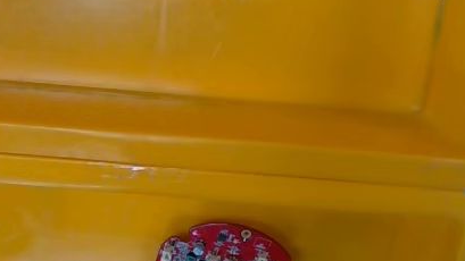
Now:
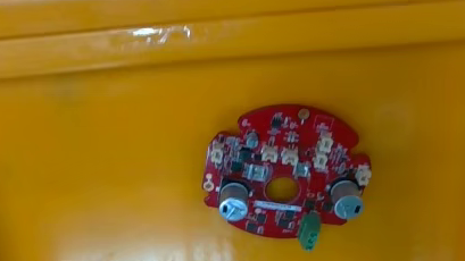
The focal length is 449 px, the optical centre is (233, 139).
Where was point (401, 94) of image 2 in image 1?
[333, 226]
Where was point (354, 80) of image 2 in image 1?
[294, 208]
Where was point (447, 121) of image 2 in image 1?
[370, 254]
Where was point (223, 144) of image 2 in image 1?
[173, 247]
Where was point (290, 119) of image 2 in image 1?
[234, 236]
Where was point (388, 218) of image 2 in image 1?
out of view
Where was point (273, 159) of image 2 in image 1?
out of view
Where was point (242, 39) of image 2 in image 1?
[196, 185]
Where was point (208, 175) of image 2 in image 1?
out of view
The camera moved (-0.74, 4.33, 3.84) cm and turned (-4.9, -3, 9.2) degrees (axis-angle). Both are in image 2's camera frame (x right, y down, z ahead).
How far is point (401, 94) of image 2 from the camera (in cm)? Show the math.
Match in image 1: (333, 226)
Lens distortion: small
With the camera's turn undone = (333, 226) rotated by (4.9, 3, -9.2) degrees = (366, 169)
Parallax in y = 169 - 94 = 75 px
Pixels from centre = 169 - 139 = 30 px
Depth = (focal length * move down - pixels from centre * move ahead) / parallax = (449 * 4.33 - 30 * 3.84) / 75 = (1944.17 - 115.2) / 75 = 1828.97 / 75 = 24.4 cm
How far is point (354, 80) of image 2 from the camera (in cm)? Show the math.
Match in image 1: (294, 208)
Lens distortion: small
With the camera's turn undone = (294, 208) rotated by (4.9, 3, -9.2) degrees = (325, 157)
Parallax in y = 157 - 80 = 77 px
Pixels from centre = 157 - 139 = 18 px
Depth = (focal length * move down - pixels from centre * move ahead) / parallax = (449 * 4.33 - 18 * 3.84) / 77 = (1944.17 - 69.12) / 77 = 1875.05 / 77 = 24.4 cm
